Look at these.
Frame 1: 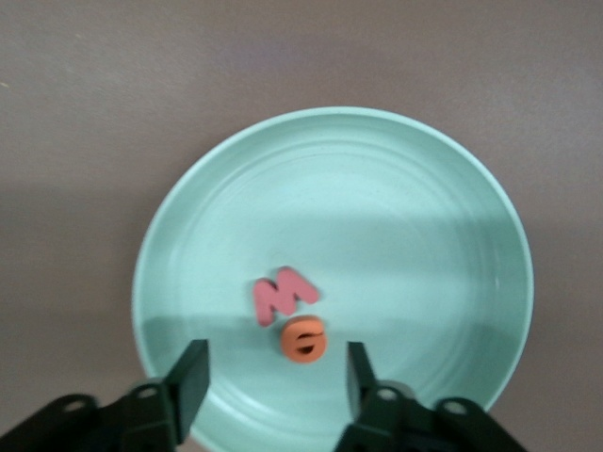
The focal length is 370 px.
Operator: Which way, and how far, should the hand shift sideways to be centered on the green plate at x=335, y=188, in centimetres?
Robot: 2.8 cm right.
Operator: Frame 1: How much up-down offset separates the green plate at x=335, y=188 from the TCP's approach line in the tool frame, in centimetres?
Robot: 7.6 cm up.
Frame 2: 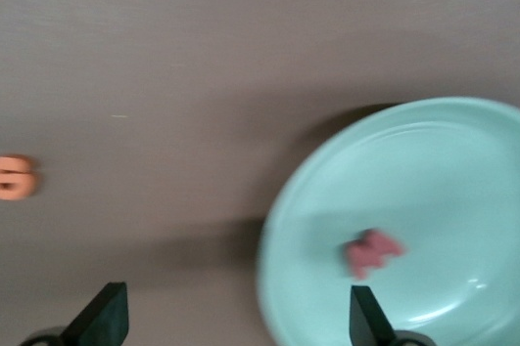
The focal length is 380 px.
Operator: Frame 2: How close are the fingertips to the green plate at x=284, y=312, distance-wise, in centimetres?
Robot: 7.6 cm.
